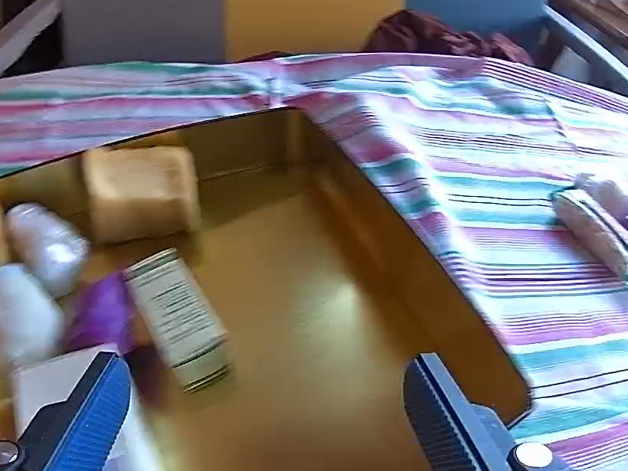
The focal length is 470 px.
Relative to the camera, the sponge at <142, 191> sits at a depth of 29.9 cm.
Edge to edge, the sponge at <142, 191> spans 7.2 cm.
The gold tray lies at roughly 29.3 cm from the camera.
